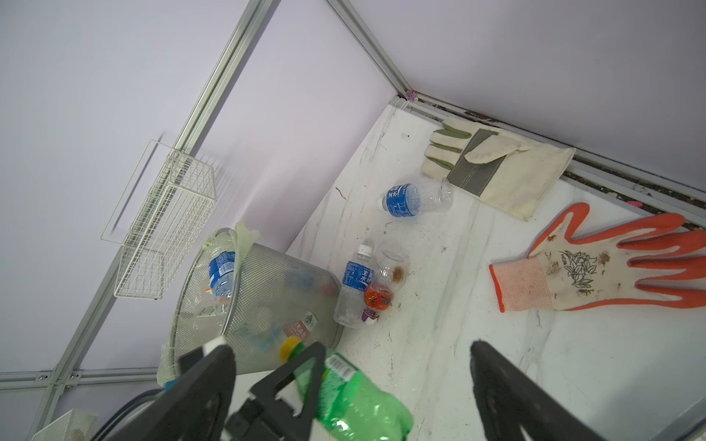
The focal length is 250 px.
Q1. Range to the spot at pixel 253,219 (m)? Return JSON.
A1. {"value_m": 0.747}

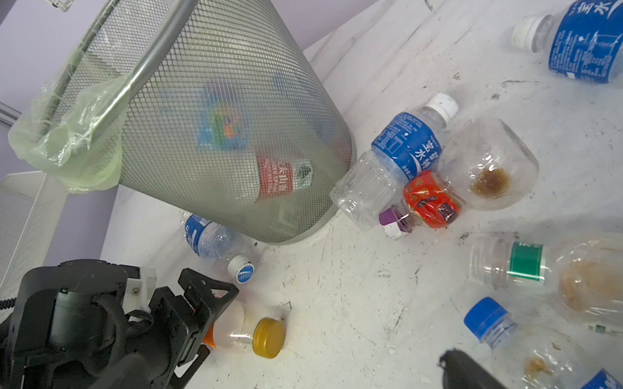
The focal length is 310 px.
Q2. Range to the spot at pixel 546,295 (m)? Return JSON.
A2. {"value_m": 0.242}

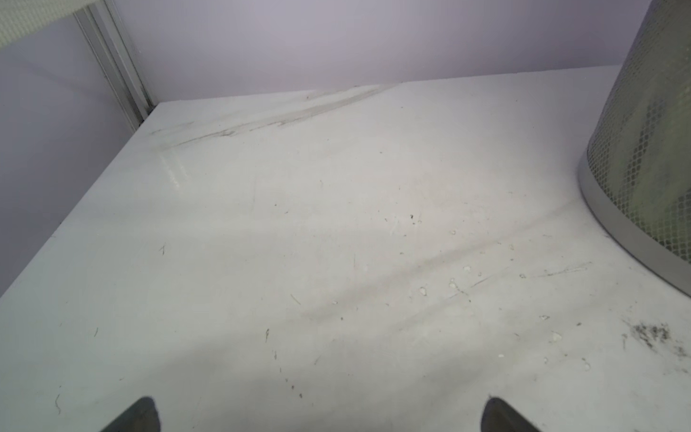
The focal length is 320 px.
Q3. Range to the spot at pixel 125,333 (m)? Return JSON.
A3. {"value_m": 0.187}

